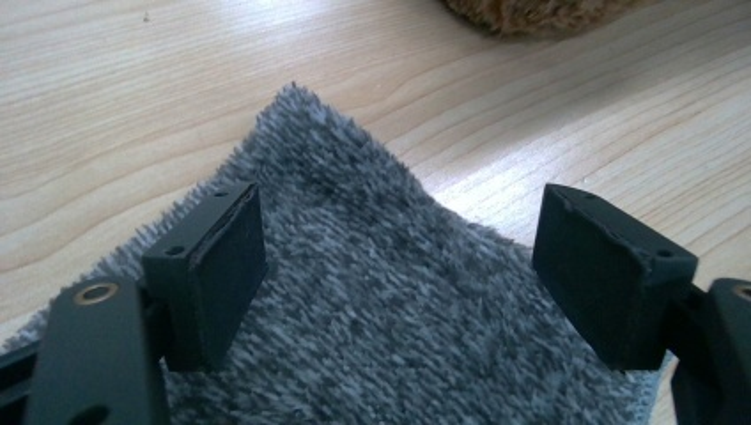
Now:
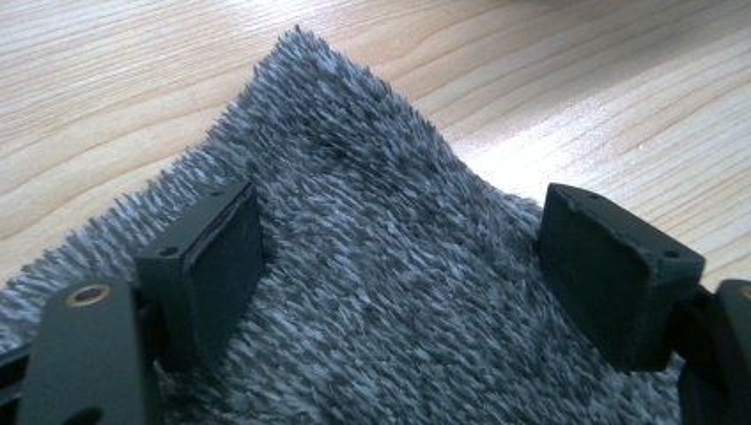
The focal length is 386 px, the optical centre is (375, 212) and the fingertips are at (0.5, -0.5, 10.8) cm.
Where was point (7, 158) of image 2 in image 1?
[37, 190]
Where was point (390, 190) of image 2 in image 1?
[371, 221]
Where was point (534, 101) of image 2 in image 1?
[495, 140]
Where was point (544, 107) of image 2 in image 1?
[504, 145]
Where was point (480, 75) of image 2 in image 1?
[449, 117]
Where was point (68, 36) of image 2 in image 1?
[88, 80]
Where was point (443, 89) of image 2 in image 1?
[417, 129]
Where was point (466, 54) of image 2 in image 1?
[438, 97]
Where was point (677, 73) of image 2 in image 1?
[618, 115]
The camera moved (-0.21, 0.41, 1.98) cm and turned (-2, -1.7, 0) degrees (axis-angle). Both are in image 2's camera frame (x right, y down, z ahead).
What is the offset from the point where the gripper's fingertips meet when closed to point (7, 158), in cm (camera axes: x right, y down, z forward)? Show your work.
In image 1: (37, 190)
Lens distortion: small
With the camera's turn undone = (37, 190) rotated by (2, 1.7, 0) degrees = (56, 177)
Disparity in x = 56 - 7 = 49 px
Pixels from centre = 56 - 375 = -319 px
Depth = (focal length × move right - pixels from centre × move ahead) / disparity = (386 × (-0.21) - (-319) × 1.98) / 49 = (-81.06 - (-631.62)) / 49 = 550.56 / 49 = 11.2 cm
Right of the camera = (x - centre x) × depth / focal length = (7 - 375) × 11.2 / 386 = -10.7 cm
Down from the camera = (y - centre y) × depth / focal length = (158 - 212) × 11.2 / 386 = -1.6 cm
Offset = (right, down, depth) - fingertips = (-10.7, -1.6, 11.2) - (0.5, -0.5, 10.8) = (-11.2, -1.1, 0.4) cm
Between the fingers? no
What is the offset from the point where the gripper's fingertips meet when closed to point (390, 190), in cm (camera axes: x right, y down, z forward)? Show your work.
In image 1: (371, 221)
Lens distortion: small
With the camera's turn undone = (371, 221) rotated by (2, 1.7, 0) degrees = (382, 208)
Disparity in y = 208 - 190 = 18 px
Pixels from centre = 208 - 212 = -4 px
Depth = (focal length × move down - pixels from centre × move ahead) / disparity = (386 × 0.41 - (-4) × 1.98) / 18 = (158.26 - (-7.92)) / 18 = 166.18 / 18 = 9.2 cm
Right of the camera = (x - centre x) × depth / focal length = (390 - 375) × 9.2 / 386 = 0.4 cm
Down from the camera = (y - centre y) × depth / focal length = (190 - 212) × 9.2 / 386 = -0.5 cm
Offset = (right, down, depth) - fingertips = (0.4, -0.5, 9.2) - (0.5, -0.5, 10.8) = (-0.1, 0.0, -1.6) cm
Between the fingers? yes
